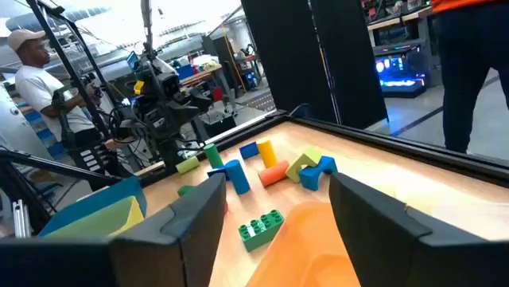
<question>When handing tools across in bottom-to-top image order, which of the green block seen at (x=258, y=232) or the yellow-green block seen at (x=310, y=158) passes over last?</question>
<answer>the yellow-green block</answer>
<question>In the camera view, which side of the yellow-green block seen at (x=310, y=158), left or right, faces away from the gripper?</question>
<answer>right</answer>
<question>If the yellow-green block seen at (x=310, y=158) switched sides relative to the gripper, would it end up on the camera's left?</question>
<answer>yes</answer>
<question>If objects in the photo were listed from top to bottom, which of the green block seen at (x=258, y=232) or the yellow-green block seen at (x=310, y=158) would come later?</question>
<answer>the green block</answer>
